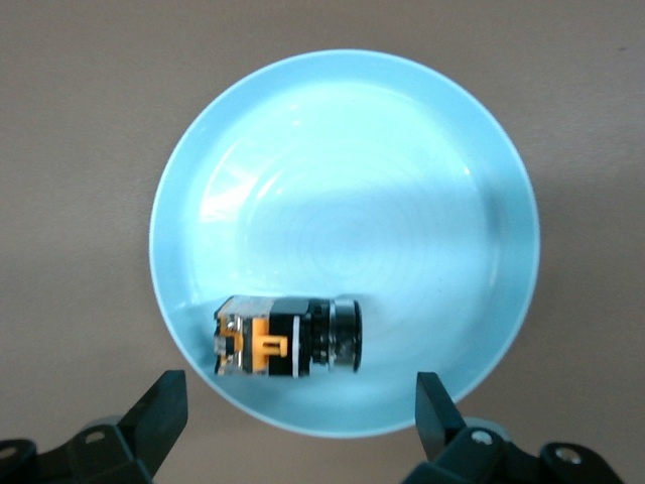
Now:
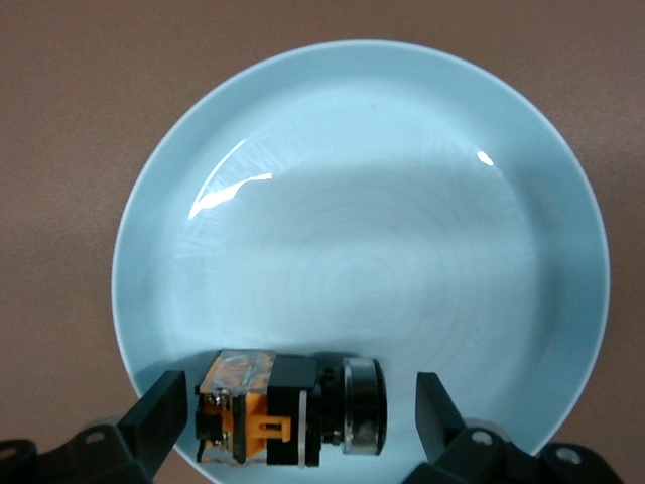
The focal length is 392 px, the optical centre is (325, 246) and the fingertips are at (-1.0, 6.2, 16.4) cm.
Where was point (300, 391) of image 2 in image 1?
[294, 316]
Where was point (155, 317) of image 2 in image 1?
[182, 268]
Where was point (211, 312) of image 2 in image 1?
[225, 265]
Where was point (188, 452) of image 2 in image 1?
[208, 368]
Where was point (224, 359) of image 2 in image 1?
[236, 300]
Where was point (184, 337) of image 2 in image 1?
[205, 286]
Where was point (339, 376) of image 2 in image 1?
[325, 311]
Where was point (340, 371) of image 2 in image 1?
[326, 308]
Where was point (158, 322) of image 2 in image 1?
[184, 273]
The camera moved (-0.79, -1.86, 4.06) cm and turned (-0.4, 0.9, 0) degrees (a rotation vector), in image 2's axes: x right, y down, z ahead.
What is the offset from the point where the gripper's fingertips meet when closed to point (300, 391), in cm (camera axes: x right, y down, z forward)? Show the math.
In image 1: (294, 316)
Lens distortion: small
Corrected for the turn = (294, 316) rotated by (0.4, -0.9, 0) degrees = (288, 313)
Parallax in y = 313 - 391 = -78 px
Pixels from centre = 313 - 246 = 67 px
Depth = (focal length * move down - pixels from centre * move ahead) / parallax = (392 * (-1.86) - 67 * 4.06) / (-78) = (-729.12 - 272.02) / (-78) = -1001.14 / (-78) = 12.8 cm
Right of the camera = (x - centre x) * depth / focal length = (300 - 325) * 12.8 / 392 = -0.8 cm
Down from the camera = (y - centre y) * depth / focal length = (391 - 246) * 12.8 / 392 = 4.7 cm
Offset = (right, down, depth) - fingertips = (-0.8, 4.7, 12.8) - (-1.0, 6.2, 16.4) = (0.2, -1.5, -3.6) cm
Between the fingers? maybe
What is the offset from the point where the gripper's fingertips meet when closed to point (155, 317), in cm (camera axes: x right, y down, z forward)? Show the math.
In image 1: (182, 268)
Lens distortion: small
Corrected for the turn = (182, 268) rotated by (0.4, -0.9, 0) degrees = (175, 265)
Parallax in y = 265 - 317 = -52 px
Pixels from centre = 265 - 246 = 19 px
Depth = (focal length * move down - pixels from centre * move ahead) / parallax = (392 * (-1.86) - 19 * 4.06) / (-52) = (-729.12 - 77.14) / (-52) = -806.26 / (-52) = 15.5 cm
Right of the camera = (x - centre x) * depth / focal length = (155 - 325) * 15.5 / 392 = -6.7 cm
Down from the camera = (y - centre y) * depth / focal length = (317 - 246) * 15.5 / 392 = 2.8 cm
Offset = (right, down, depth) - fingertips = (-6.7, 2.8, 15.5) - (-1.0, 6.2, 16.4) = (-5.7, -3.4, -0.9) cm
Between the fingers? no
